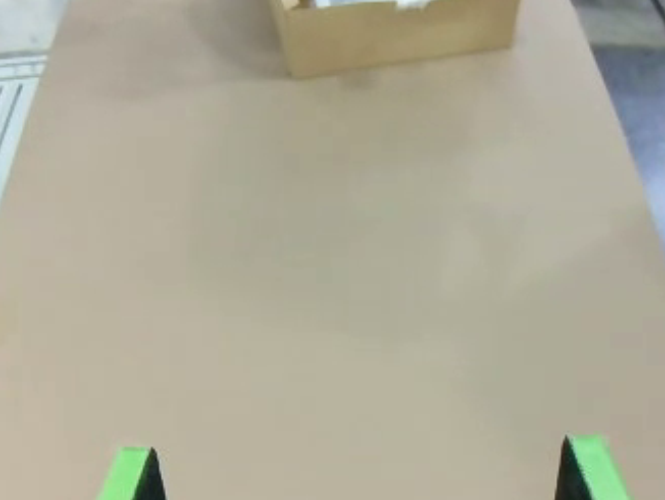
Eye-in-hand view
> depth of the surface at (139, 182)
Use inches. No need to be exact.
26 in.
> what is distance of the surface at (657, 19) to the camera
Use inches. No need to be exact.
88 in.
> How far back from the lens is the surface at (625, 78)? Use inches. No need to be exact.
81 in.
